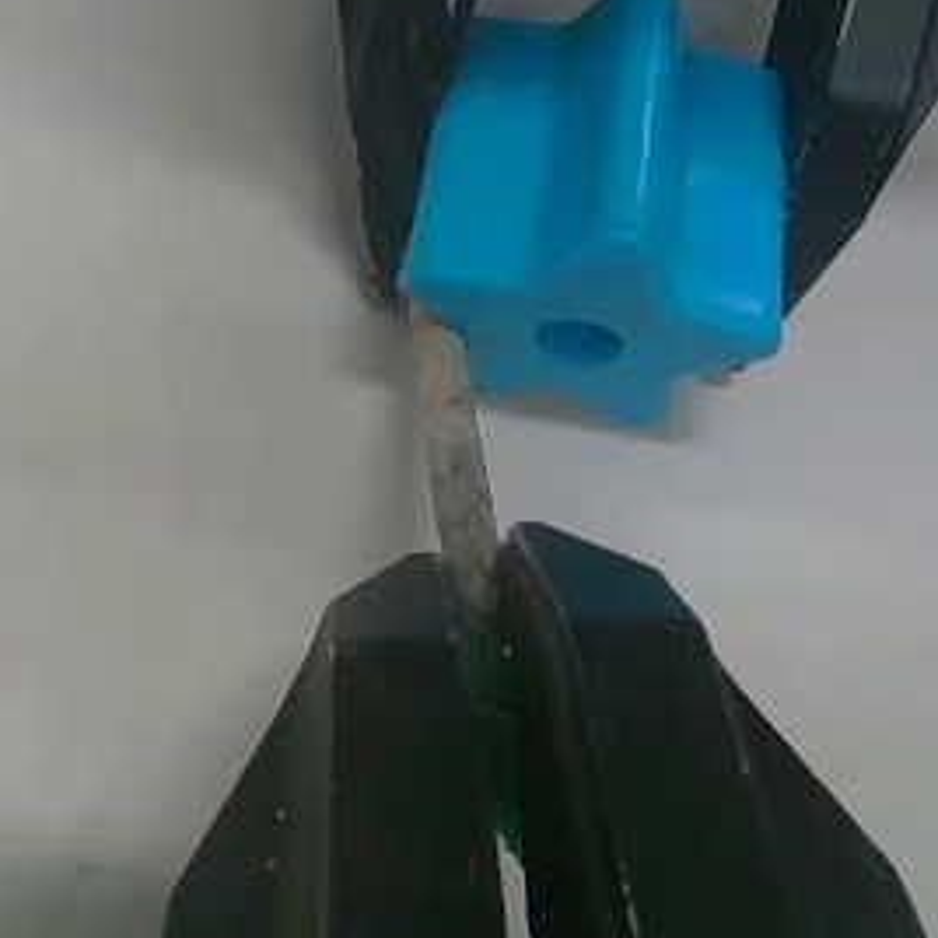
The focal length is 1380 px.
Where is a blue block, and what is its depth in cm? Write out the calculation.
Location: (596, 232)
Opposite edges: (427, 153), (787, 227)
Apparent size = sqrt((787 - 427)^2 + (227 - 153)^2) = 368 px
Physical size: about 3.2 cm
Distance from the camera = focal length * physical size / apparent size = 1380 * 3.2 / 368 = 12.0 cm
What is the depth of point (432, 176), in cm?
12.0
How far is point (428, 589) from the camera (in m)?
0.086
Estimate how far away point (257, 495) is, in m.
0.127
